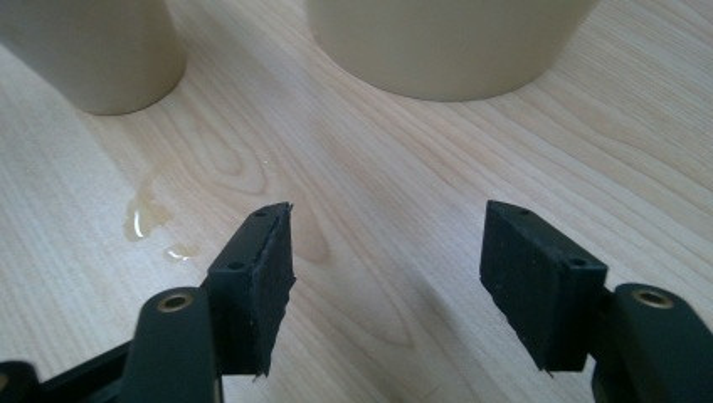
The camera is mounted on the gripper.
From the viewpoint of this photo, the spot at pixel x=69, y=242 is 131 millimetres away.
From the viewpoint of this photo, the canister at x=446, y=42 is 133 millimetres away.
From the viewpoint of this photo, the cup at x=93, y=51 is 128 millimetres away.
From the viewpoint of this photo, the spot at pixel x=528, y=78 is 163 millimetres away.
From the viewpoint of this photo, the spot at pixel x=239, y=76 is 166 millimetres away.
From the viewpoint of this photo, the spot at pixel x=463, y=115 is 159 millimetres away.
